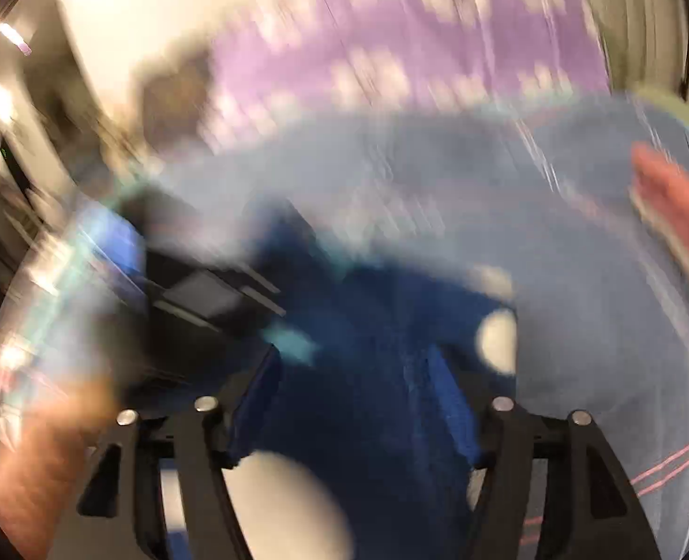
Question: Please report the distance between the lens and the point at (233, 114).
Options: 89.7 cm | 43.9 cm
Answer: 89.7 cm

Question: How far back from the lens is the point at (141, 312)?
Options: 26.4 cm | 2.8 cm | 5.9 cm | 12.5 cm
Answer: 12.5 cm

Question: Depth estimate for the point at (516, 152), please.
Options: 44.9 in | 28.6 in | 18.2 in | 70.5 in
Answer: 18.2 in

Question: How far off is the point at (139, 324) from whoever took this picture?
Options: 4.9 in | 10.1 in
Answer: 4.9 in

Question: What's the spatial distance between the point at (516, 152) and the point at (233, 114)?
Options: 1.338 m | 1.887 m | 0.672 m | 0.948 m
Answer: 0.948 m

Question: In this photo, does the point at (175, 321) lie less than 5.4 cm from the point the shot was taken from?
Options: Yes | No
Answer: No

